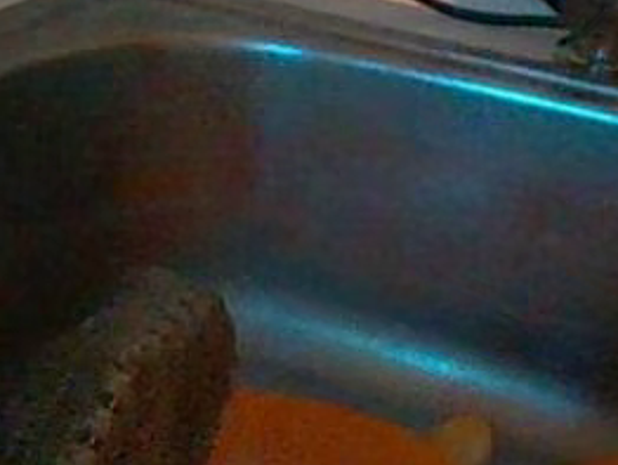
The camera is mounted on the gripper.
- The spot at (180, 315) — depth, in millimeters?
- 89 millimeters
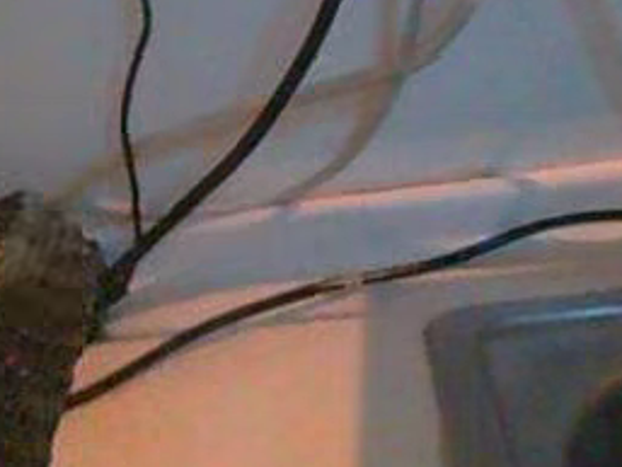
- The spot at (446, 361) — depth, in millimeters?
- 399 millimeters
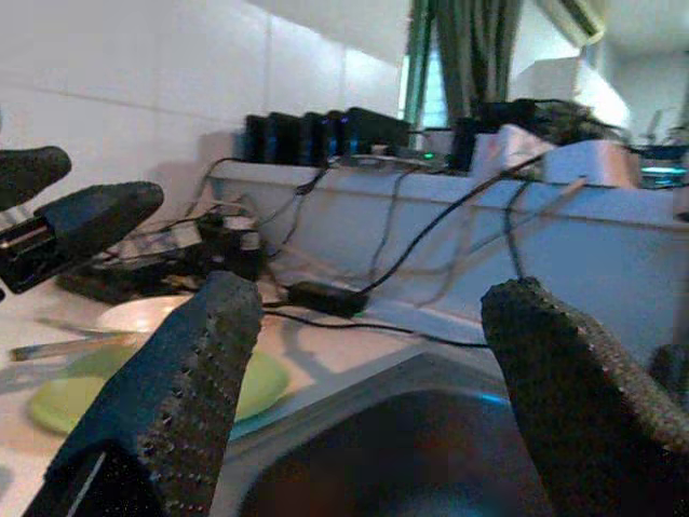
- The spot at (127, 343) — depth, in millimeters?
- 382 millimeters
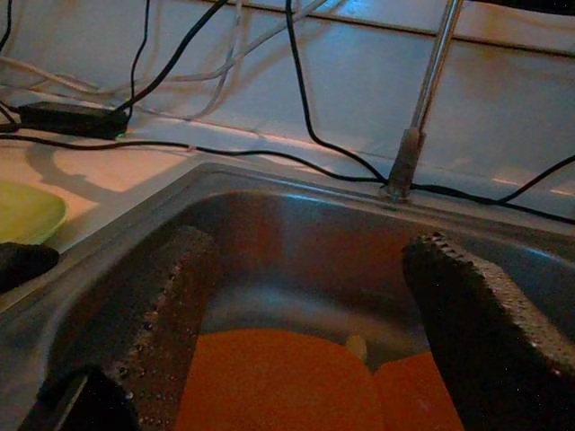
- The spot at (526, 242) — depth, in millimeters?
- 410 millimeters
